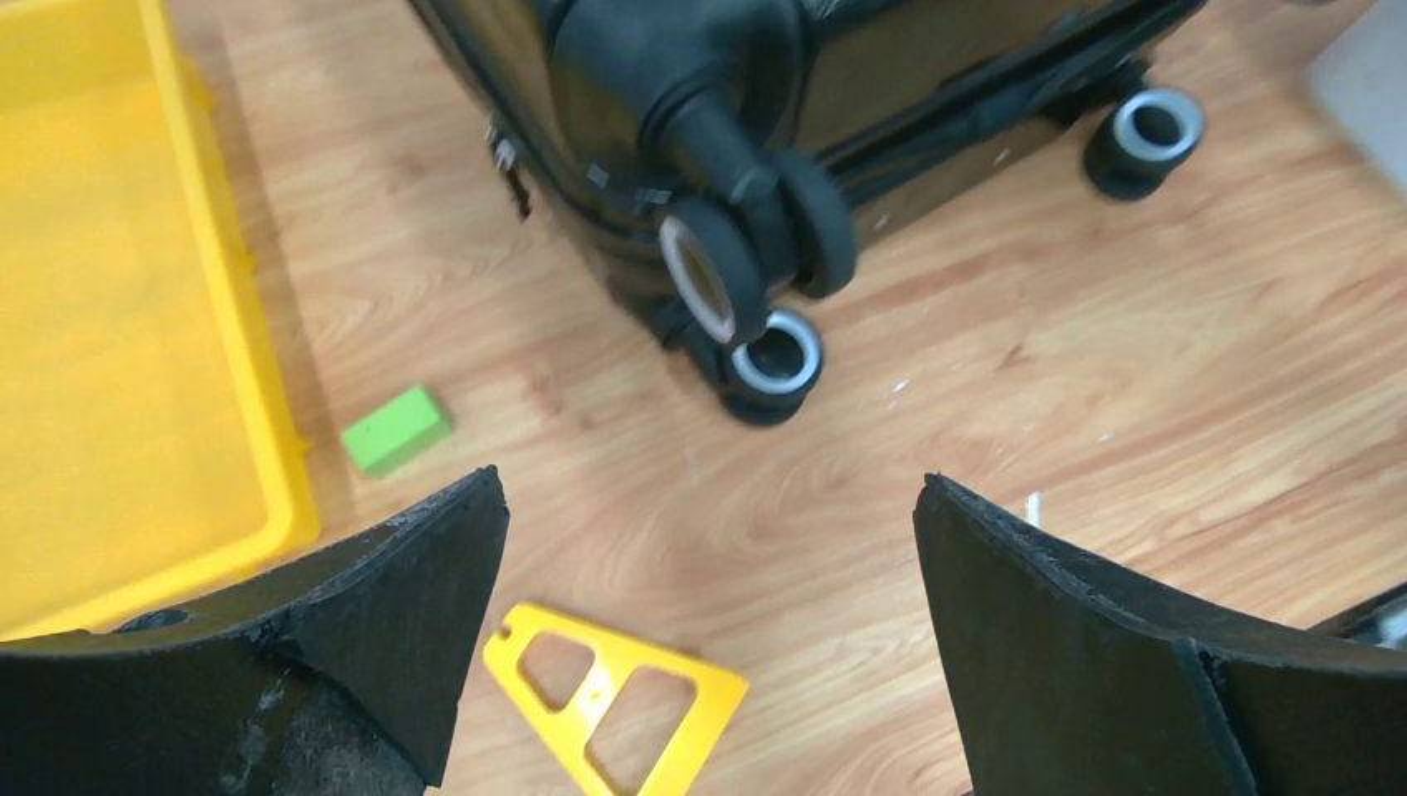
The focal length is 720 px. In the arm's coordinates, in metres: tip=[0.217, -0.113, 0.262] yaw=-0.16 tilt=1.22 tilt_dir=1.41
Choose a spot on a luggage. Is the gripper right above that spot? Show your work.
Luggage: pixel (735, 133)
Going straight down, the gripper lands at: (707, 590)
Error right in the picture ≈ 0.007 m
Error up in the picture ≈ 0.123 m
Picture right, in the arm's axes = (cos(yaw), sin(yaw)) = (cos(-0.16), sin(-0.16)) = (0.987, -0.159)
Picture up, in the arm's axes = (-sin(yaw), cos(yaw)) = (0.159, 0.987)
Move = error right × picture right + error up × picture up = 0.007 × (0.987, -0.159) + 0.123 × (0.159, 0.987) = (0.026, 0.120) m
Target = tip + move = (0.217, -0.113) + (0.026, 0.120) = (0.243, 0.007) m
Distance to move = √(0.026² + 0.120²) = 0.123 m
Lined up (within 0.02 m)? 0.123 ≥ 0.02, so no
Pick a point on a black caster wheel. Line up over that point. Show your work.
Black caster wheel: pixel (1150, 133)
Going straight down, the gripper lands at: (707, 590)
Error right in the picture ≈ 0.269 m
Error up in the picture ≈ 0.274 m
Picture right, in the arm's axes = (cos(yaw), sin(yaw)) = (cos(-0.16), sin(-0.16)) = (0.987, -0.159)
Picture up, in the arm's axes = (-sin(yaw), cos(yaw)) = (0.159, 0.987)
Move = error right × picture right + error up × picture up = 0.269 × (0.987, -0.159) + 0.274 × (0.159, 0.987) = (0.309, 0.228) m
Target = tip + move = (0.217, -0.113) + (0.309, 0.228) = (0.526, 0.115) m
Distance to move = √(0.309² + 0.228²) = 0.384 m
Lined up to begin with (within 0.02 m)? 0.384 ≥ 0.02, so no
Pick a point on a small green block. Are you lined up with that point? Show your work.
Small green block: pixel (394, 435)
Going straight down, the gripper lands at: (707, 590)
Error right in the picture ≈ -0.170 m
Error up in the picture ≈ 0.076 m
Picture right, in the arm's axes = (cos(yaw), sin(yaw)) = (cos(-0.16), sin(-0.16)) = (0.987, -0.159)
Picture up, in the arm's axes = (-sin(yaw), cos(yaw)) = (0.159, 0.987)
Move = error right × picture right + error up × picture up = -0.170 × (0.987, -0.159) + 0.076 × (0.159, 0.987) = (-0.156, 0.102) m
Target = tip + move = (0.217, -0.113) + (-0.156, 0.102) = (0.061, -0.011) m
Distance to move = √((-0.156)² + 0.102²) = 0.186 m
Lined up (within 0.02 m)? 0.186 ≥ 0.02, so no
